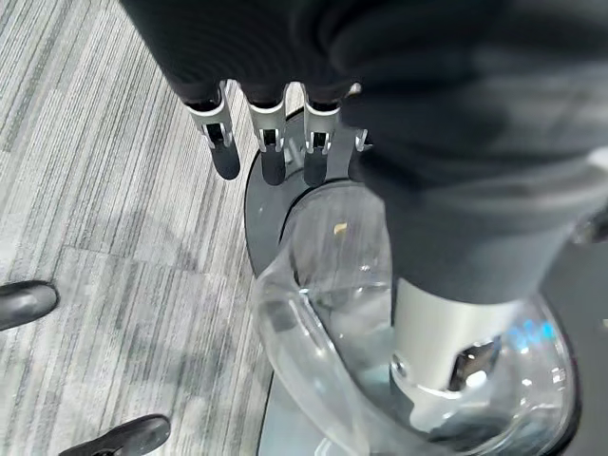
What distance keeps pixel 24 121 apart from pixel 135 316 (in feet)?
1.235

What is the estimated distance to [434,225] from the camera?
6.6 centimetres

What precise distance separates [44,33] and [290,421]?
0.872 m

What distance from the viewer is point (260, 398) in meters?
0.664

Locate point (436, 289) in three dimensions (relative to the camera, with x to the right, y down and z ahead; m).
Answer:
(0.032, 0.011, 0.075)

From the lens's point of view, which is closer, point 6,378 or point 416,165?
point 416,165

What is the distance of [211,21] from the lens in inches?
2.43

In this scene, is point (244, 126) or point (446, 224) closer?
point (446, 224)

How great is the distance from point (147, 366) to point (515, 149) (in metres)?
0.646

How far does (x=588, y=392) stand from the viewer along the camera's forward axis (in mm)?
176

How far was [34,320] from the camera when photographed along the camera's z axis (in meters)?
0.476

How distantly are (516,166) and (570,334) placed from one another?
0.586 feet

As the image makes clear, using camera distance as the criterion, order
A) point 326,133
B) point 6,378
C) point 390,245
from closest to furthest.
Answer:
point 390,245 → point 326,133 → point 6,378

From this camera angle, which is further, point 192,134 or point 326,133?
point 192,134

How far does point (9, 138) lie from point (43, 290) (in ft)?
0.835

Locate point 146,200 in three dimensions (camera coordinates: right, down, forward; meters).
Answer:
(-0.309, -0.085, 0.563)

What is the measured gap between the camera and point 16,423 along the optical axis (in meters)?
0.454

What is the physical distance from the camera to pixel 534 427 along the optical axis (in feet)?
0.684

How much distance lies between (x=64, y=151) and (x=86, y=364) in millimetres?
367

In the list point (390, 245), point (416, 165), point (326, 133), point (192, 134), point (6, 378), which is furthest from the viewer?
point (192, 134)

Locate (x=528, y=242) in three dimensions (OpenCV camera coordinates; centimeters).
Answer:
(4.5, -0.1, 6.1)

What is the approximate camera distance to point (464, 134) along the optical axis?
5.2cm

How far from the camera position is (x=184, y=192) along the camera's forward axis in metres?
0.597
